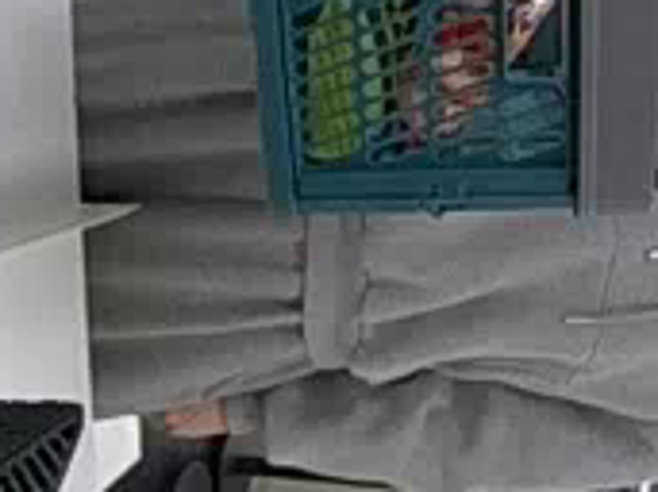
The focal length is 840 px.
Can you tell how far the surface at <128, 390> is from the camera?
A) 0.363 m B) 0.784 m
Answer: B
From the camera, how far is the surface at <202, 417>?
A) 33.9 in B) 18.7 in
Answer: A
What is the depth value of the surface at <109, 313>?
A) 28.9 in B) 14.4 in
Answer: A
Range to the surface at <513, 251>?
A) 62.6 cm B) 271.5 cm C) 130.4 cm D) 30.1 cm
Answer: A
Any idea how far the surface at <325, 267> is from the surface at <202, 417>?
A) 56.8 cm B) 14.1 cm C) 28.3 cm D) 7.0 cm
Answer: C
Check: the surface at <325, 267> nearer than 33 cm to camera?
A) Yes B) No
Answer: B
